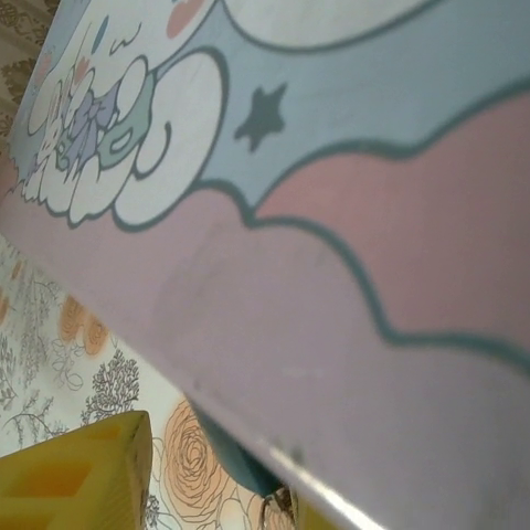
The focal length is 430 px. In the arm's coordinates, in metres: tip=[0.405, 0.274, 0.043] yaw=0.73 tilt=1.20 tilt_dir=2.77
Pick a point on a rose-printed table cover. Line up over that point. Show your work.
Rose-printed table cover: at (36, 370)
Going straight down, the gripper lands at: (303, 441)
Error right in the picture ≈ -0.206 m
Error up in the picture ≈ 0.069 m
Picture right, in the arm's axes = (cos(yaw), sin(yaw)) = (cos(0.73), sin(0.73)) = (0.745, 0.667)
Picture up, in the arm's axes = (-sin(yaw), cos(yaw)) = (-0.667, 0.745)
Move = error right × picture right + error up × picture up = -0.206 × (0.745, 0.667) + 0.069 × (-0.667, 0.745) = (-0.199, -0.086) m
Target = tip + move = (0.405, 0.274) + (-0.199, -0.086) = (0.206, 0.188) m
Length of the move = √((-0.199)² + (-0.086)²) = 0.217 m
Lined up before moving (within 0.02 m)? 0.217 ≥ 0.02, so no
